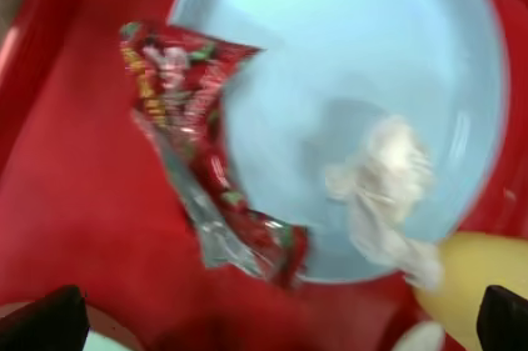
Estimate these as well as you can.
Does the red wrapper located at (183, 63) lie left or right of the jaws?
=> Left, no doubt.
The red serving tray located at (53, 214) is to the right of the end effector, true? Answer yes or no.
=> no
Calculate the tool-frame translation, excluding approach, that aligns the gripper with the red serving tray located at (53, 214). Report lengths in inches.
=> Move the gripper 4.0 inches left and 1.0 inches down.
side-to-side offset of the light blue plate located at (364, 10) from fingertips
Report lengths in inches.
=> About 1.6 inches right.
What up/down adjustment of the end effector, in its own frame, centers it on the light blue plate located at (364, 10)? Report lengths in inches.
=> The gripper's vertical error to the light blue plate located at (364, 10), expressed in its own frame, is 2.0 inches up.
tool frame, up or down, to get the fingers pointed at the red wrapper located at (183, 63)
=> For pointing at the red wrapper located at (183, 63), the required vertical shift in the end effector's frame is up.
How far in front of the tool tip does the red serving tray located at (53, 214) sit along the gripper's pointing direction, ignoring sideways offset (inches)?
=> I'd say 3.0 inches.
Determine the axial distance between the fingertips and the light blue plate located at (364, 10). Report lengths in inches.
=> Roughly 6.1 inches ahead of the tips.
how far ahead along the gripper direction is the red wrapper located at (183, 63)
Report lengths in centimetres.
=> Still 8.2 centimetres.
